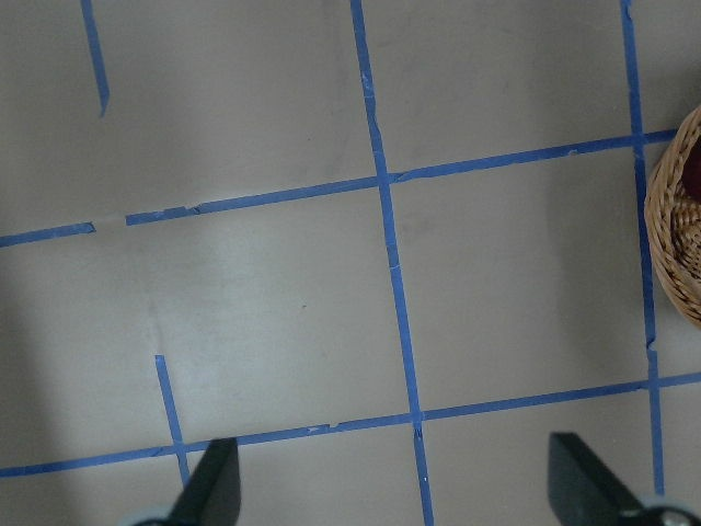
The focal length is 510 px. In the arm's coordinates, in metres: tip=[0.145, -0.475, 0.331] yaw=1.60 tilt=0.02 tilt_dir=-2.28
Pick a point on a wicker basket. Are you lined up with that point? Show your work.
Wicker basket: at (668, 207)
Going straight down, the gripper lands at: (374, 293)
Error right in the picture: about 0.234 m
Error up in the picture: about 0.074 m
Picture right, in the arm's axes = (cos(yaw), sin(yaw)) = (cos(1.60), sin(1.60)) = (-0.029, 1.000)
Picture up, in the arm's axes = (-sin(yaw), cos(yaw)) = (-1.000, -0.029)
Move = error right * picture right + error up * picture up = 0.234 * (-0.029, 1.000) + 0.074 * (-1.000, -0.029) = (-0.081, 0.232) m
Goal = tip + move = (0.145, -0.475) + (-0.081, 0.232) = (0.064, -0.243) m
Length of the move = sqrt((-0.081)^2 + 0.232^2) = 0.246 m
Lined up (within 0.02 m)? 0.246 >= 0.02, so no
